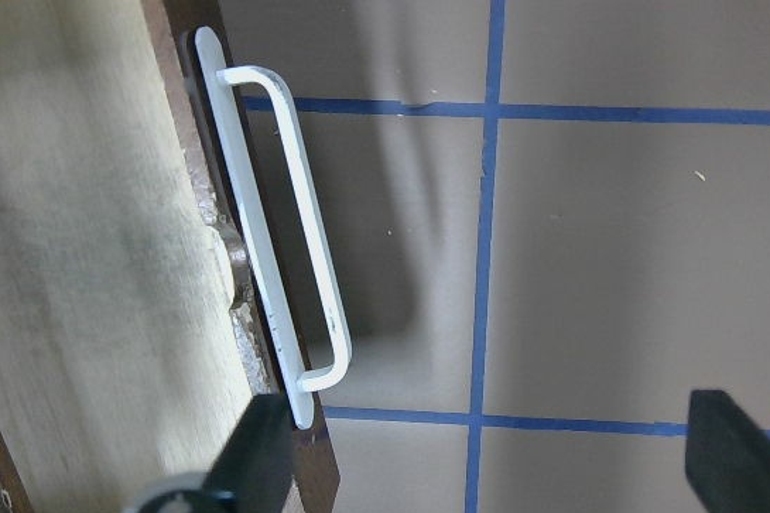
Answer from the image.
* **end effector aim correction toward the long white bar handle at column 222, row 78 (centimeters; positive means right and up):** [-11.6, +8.4]
* **fingertip plane to the long white bar handle at column 222, row 78 (centimeters):** 16.5
